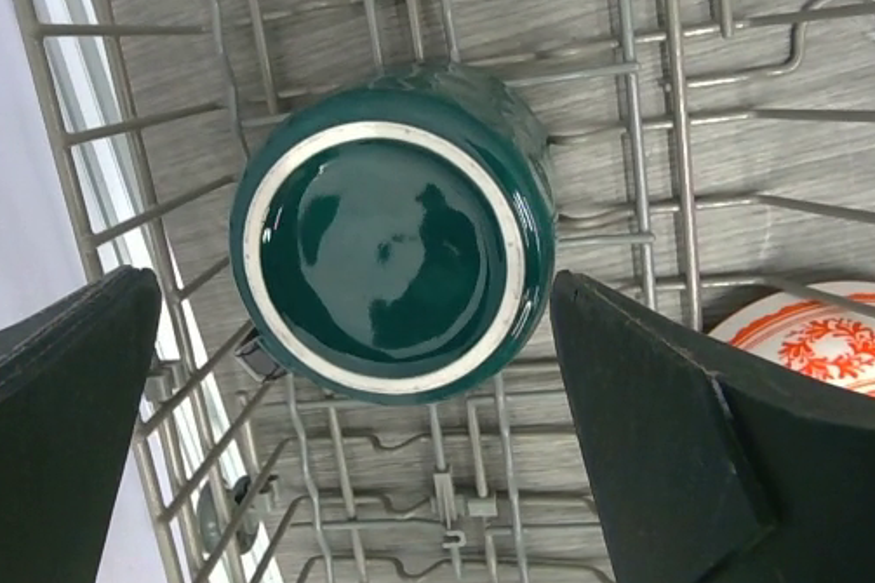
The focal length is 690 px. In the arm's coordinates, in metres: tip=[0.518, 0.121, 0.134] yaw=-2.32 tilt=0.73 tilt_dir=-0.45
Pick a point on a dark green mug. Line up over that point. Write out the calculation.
Dark green mug: at (395, 213)
Spot straight below the gripper: (373, 260)
Error right in the picture ≈ 0.006 m
Error up in the picture ≈ 0.013 m
Picture right, in the arm's axes = (cos(yaw), sin(yaw)) = (cos(-2.32), sin(-2.32)) = (-0.681, -0.732)
Picture up, in the arm's axes = (-sin(yaw), cos(yaw)) = (0.732, -0.681)
Move = error right * picture right + error up * picture up = 0.006 * (-0.681, -0.732) + 0.013 * (0.732, -0.681) = (0.005, -0.013) m
Target = tip + move = (0.518, 0.121) + (0.005, -0.013) = (0.523, 0.108) m
Distance to move = sqrt(0.005^2 + (-0.013)^2) = 0.014 m
Already lined up (within 0.02 m)? 0.014 < 0.02, so yes
